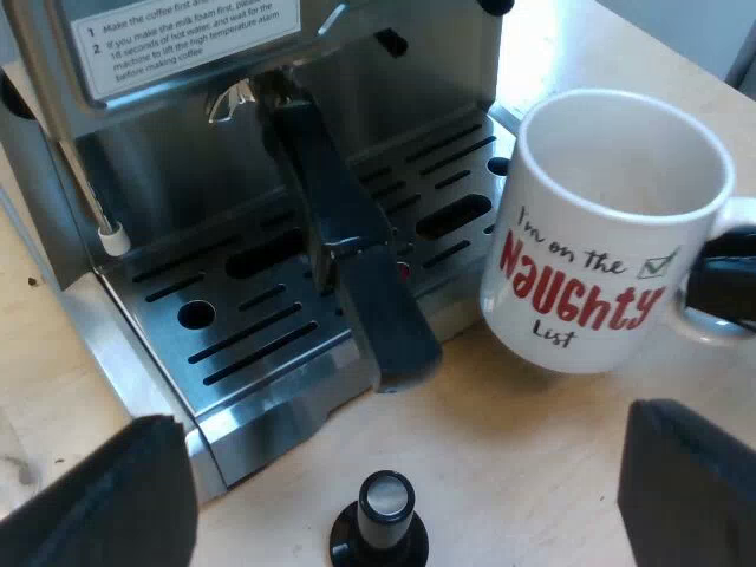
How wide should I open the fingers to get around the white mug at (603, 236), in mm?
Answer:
About 84 millimetres across.
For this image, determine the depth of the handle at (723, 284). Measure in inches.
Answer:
11.7 inches from the camera.
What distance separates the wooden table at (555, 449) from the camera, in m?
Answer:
The depth is 0.407 metres.
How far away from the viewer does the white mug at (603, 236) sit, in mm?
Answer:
About 280 millimetres from the camera.
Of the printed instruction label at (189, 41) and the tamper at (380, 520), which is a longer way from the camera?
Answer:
It's the tamper.
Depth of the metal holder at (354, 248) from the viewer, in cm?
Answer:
I'd estimate 22.7 centimetres.
